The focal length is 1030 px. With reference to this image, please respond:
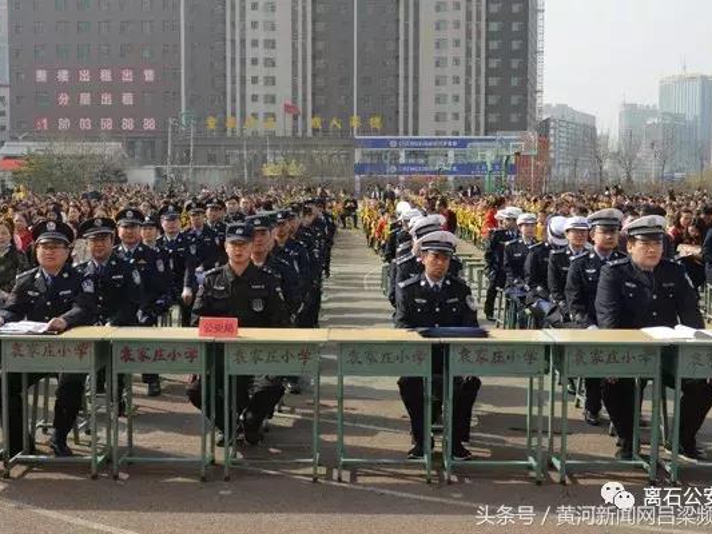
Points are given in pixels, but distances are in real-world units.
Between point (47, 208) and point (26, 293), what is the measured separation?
11788 millimetres

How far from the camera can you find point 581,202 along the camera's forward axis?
23193 mm

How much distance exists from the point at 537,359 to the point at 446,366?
63 centimetres

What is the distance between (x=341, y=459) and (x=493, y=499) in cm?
113

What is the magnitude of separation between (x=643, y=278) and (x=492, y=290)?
7.72 metres

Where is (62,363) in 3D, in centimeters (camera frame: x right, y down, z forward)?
(-204, 67, 715)

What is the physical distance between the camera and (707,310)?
1649cm

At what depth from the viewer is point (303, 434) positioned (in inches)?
343

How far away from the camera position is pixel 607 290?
26.1ft

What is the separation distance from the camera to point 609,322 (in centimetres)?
790

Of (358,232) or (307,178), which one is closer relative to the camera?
(358,232)

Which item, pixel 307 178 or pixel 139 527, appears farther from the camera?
pixel 307 178

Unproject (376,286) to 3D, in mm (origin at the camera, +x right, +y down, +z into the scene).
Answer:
(424, 410, 21863)

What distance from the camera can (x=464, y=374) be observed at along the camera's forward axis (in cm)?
713

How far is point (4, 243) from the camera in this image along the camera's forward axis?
37.8 ft

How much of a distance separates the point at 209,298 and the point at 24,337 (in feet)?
5.29

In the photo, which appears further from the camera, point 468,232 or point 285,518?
point 468,232

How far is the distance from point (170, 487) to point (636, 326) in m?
3.67

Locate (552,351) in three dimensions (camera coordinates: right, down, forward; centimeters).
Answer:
(142, 61, 750)

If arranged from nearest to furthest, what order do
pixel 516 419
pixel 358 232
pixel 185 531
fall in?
pixel 185 531 → pixel 516 419 → pixel 358 232

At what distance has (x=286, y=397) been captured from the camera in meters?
10.2

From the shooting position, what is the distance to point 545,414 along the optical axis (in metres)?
9.53

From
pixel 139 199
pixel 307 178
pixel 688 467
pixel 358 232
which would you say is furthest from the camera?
pixel 307 178
